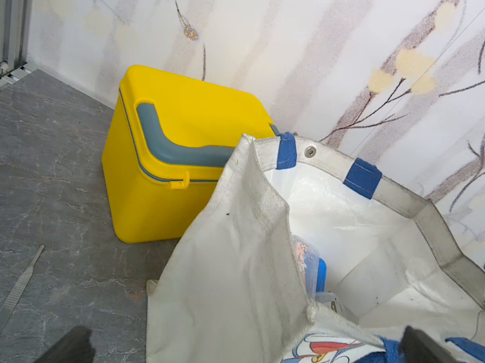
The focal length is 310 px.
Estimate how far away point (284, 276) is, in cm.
18.4
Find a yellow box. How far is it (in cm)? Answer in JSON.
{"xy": [179, 123], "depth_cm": 33.3}
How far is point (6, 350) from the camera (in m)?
0.26
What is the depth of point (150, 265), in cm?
37.3
